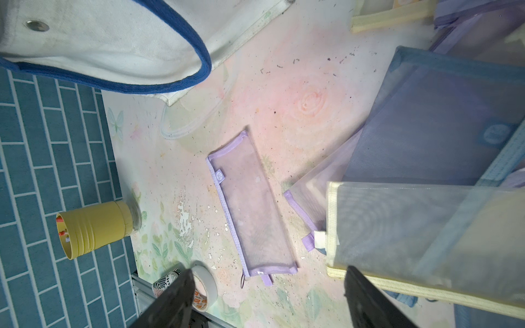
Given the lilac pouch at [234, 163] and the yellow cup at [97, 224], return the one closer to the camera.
The lilac pouch is nearer.
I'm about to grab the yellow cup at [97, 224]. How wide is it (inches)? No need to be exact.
Maybe 4 inches.
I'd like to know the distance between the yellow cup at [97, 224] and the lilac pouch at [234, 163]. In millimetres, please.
Looks like 431 millimetres.
